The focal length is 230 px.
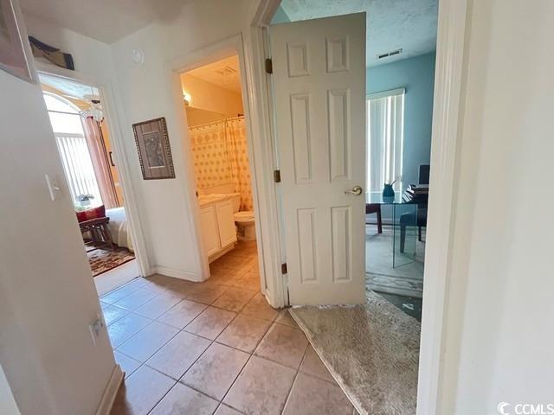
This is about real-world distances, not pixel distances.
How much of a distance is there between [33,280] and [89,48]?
7.29 ft

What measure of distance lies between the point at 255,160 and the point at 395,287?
170 cm

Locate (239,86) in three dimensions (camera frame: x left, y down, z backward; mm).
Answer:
(620, -1989, -3723)

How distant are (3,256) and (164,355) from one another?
44.0 inches

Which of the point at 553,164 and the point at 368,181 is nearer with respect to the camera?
the point at 553,164

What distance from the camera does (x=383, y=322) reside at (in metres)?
1.65

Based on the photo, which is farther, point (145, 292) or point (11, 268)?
point (145, 292)

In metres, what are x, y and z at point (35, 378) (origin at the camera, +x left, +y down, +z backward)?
(0.89, 0.63, -0.84)

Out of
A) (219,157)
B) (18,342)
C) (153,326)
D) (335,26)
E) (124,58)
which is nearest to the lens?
(18,342)

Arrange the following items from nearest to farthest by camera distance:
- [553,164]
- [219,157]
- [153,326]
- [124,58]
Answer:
[553,164], [153,326], [124,58], [219,157]

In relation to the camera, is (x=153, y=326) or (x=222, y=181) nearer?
(x=153, y=326)

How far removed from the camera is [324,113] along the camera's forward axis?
1.54 metres

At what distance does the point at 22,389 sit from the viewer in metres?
0.77

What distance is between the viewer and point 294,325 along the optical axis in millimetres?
1691

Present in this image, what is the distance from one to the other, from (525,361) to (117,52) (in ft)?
10.7

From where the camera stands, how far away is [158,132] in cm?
219

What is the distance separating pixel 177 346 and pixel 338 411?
111cm

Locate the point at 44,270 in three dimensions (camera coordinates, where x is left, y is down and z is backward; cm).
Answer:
(101, 27, -98)

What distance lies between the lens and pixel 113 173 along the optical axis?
17.6 ft

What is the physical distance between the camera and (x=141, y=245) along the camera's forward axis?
2.60 meters

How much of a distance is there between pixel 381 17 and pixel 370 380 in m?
3.13

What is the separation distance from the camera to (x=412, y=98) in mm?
3436

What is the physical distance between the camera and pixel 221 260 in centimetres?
293
